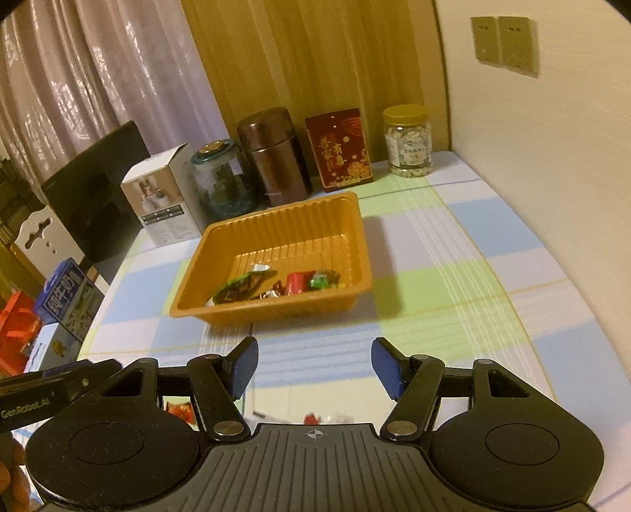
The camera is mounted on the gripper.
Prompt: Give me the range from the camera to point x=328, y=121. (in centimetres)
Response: About 49.8 centimetres.

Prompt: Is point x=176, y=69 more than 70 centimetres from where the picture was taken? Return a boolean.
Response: True

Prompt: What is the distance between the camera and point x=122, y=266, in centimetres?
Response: About 61.8 centimetres.

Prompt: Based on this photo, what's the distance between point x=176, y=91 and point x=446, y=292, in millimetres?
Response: About 1520 millimetres.

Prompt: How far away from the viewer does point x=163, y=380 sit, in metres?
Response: About 0.080 metres.

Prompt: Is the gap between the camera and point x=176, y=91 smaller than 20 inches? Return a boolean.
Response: False

